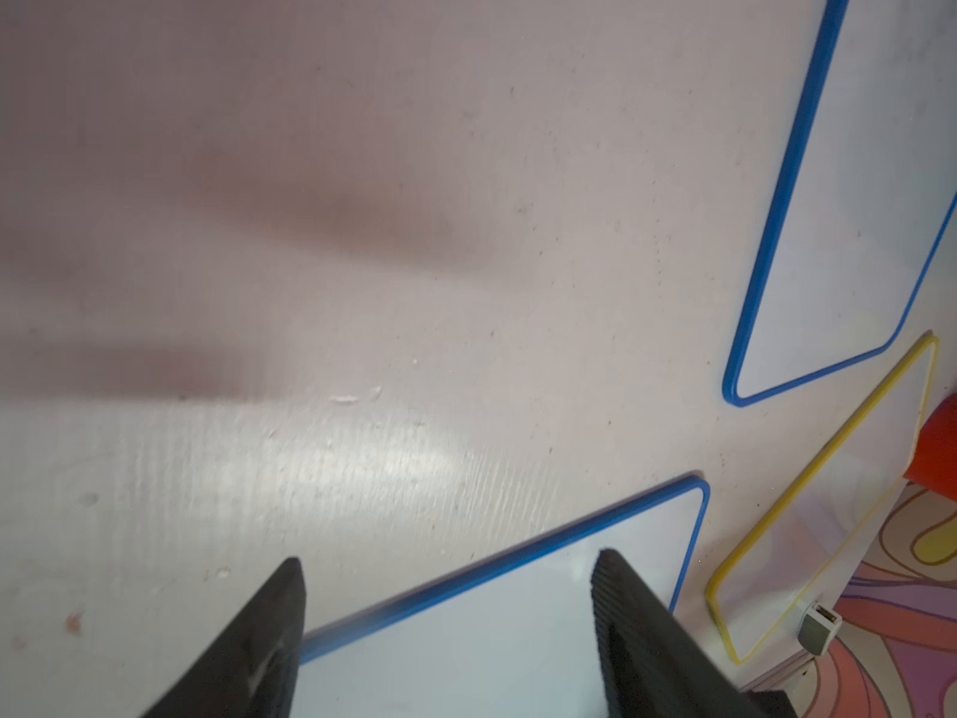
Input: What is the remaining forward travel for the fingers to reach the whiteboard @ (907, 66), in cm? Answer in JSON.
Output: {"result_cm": 18.1}
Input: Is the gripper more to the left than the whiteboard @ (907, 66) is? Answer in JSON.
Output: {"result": true}
